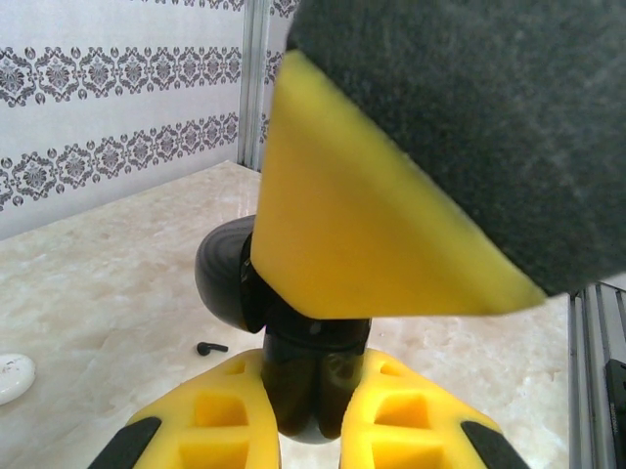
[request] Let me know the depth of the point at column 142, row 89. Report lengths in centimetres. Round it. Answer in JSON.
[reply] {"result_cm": 64}
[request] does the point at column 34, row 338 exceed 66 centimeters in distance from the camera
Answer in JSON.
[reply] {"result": false}
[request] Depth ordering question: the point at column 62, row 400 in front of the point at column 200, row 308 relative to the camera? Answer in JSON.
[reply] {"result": true}
